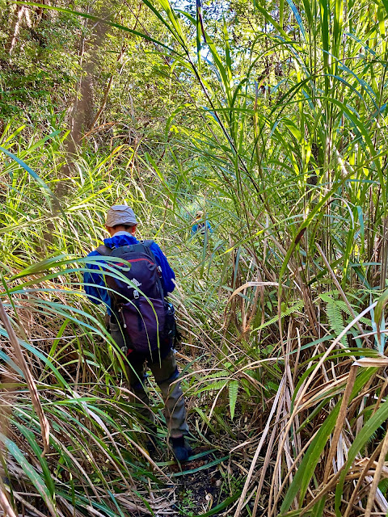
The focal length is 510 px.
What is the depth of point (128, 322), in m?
3.142
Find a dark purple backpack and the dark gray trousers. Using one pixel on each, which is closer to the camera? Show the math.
Dark purple backpack: pixel (137, 294), depth ≈ 308.5 cm
Dark gray trousers: pixel (162, 381), depth ≈ 343.4 cm
Compare the depths: 308.5 < 343.4
Answer: dark purple backpack
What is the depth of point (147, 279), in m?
3.194
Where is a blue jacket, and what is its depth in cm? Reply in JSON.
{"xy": [98, 277], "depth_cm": 330.8}
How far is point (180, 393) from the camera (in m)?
3.405
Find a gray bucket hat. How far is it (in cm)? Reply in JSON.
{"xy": [120, 216], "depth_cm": 349.6}
